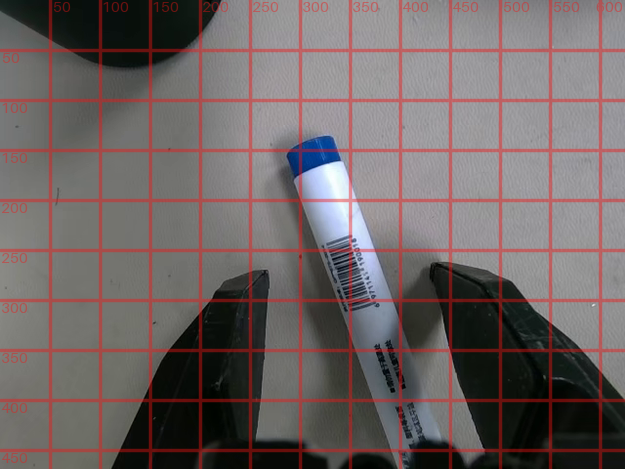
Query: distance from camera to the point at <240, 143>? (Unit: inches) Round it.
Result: about 4in
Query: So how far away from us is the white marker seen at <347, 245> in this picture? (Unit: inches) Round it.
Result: about 4in
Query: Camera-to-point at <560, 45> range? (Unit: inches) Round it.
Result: about 4in
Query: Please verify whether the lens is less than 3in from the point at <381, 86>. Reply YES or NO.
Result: NO
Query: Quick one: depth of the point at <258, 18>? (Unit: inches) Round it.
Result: about 4in
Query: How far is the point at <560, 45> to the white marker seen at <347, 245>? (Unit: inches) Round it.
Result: about 3in
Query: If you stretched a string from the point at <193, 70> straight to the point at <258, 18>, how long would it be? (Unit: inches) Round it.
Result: about 1in
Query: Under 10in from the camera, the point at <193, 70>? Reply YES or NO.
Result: YES
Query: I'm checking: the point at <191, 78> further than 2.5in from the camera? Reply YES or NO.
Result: YES
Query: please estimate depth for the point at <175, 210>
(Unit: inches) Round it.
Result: about 4in
